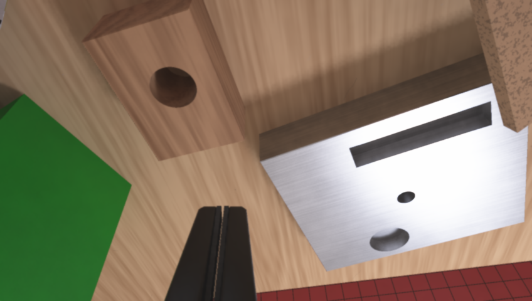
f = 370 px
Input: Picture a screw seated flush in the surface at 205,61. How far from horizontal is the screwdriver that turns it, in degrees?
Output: 89
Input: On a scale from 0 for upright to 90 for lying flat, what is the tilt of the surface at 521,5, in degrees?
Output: 72
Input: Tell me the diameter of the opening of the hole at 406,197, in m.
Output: 0.013
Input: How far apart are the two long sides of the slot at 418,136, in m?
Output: 0.019
